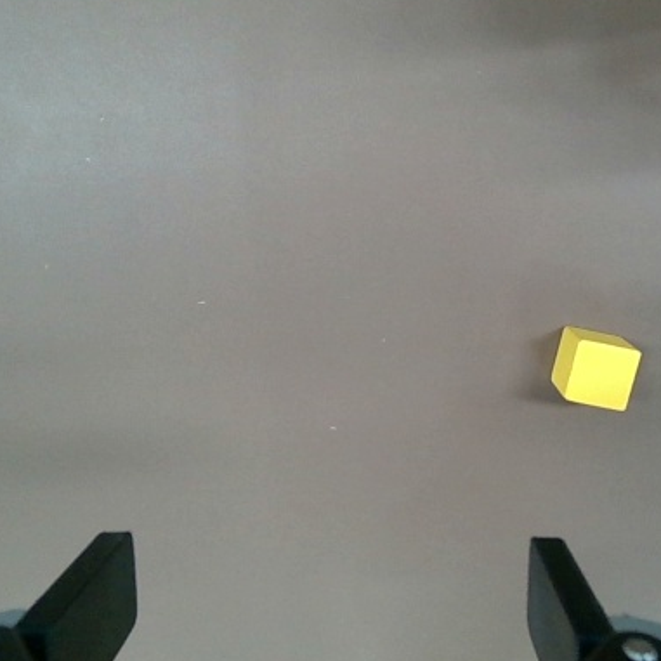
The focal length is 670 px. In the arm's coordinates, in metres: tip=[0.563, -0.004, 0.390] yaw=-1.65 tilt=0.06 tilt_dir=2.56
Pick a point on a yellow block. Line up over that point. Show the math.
Yellow block: pixel (595, 366)
Going straight down, the gripper lands at: (379, 300)
Error right in the image ≈ 0.166 m
Error up in the image ≈ -0.045 m
Image right, in the arm's axes = (cos(yaw), sin(yaw)) = (cos(-1.65), sin(-1.65)) = (-0.079, -0.997)
Image up, in the arm's axes = (-sin(yaw), cos(yaw)) = (0.997, -0.079)
Move = error right × image right + error up × image up = 0.166 × (-0.079, -0.997) + (-0.045) × (0.997, -0.079) = (-0.058, -0.162) m
Goal = tip + move = (0.563, -0.004) + (-0.058, -0.162) = (0.505, -0.166) m
Distance to move = √((-0.058)² + (-0.162)²) = 0.172 m
Already lined up (within 0.02 m)? 0.172 ≥ 0.02, so no
